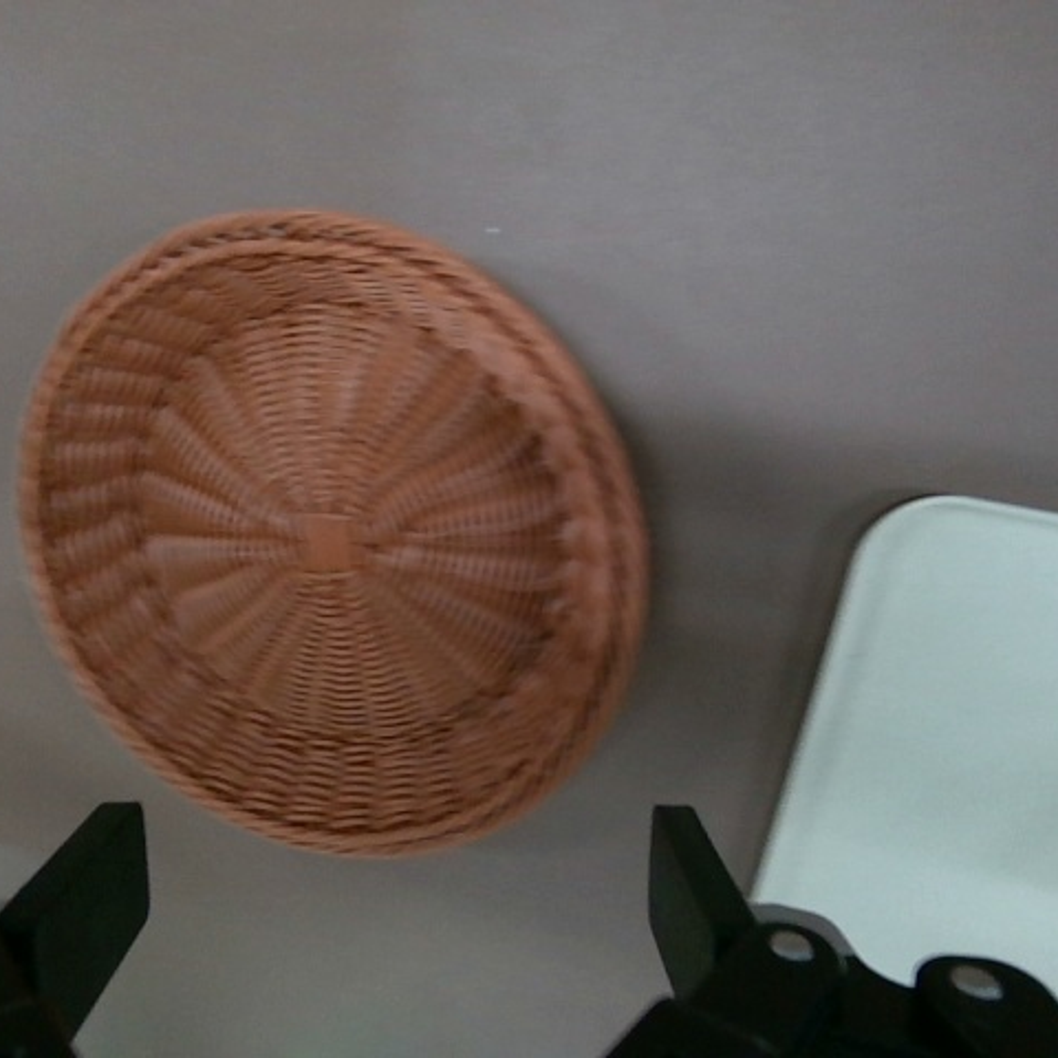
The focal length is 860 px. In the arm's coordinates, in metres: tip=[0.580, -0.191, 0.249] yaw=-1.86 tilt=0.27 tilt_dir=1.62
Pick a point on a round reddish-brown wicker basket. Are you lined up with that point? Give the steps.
Round reddish-brown wicker basket: at (333, 527)
Spot straight below the gripper: (566, 536)
Gap right in the image ≈ -0.112 m
Gap up in the image ≈ -0.004 m
Image right, in the arm's axes = (cos(yaw), sin(yaw)) = (cos(-1.86), sin(-1.86)) = (-0.285, -0.958)
Image up, in the arm's axes = (-sin(yaw), cos(yaw)) = (0.958, -0.285)
Move = gap right · image right + gap up · image up = -0.112 · (-0.285, -0.958) + (-0.004) · (0.958, -0.285) = (0.028, 0.108) m
Goal = tip + move = (0.580, -0.191) + (0.028, 0.108) = (0.608, -0.083) m
Length of the move = √(0.028² + 0.108²) = 0.112 m
Lined up (within 0.02 m)? 0.112 ≥ 0.02, so no
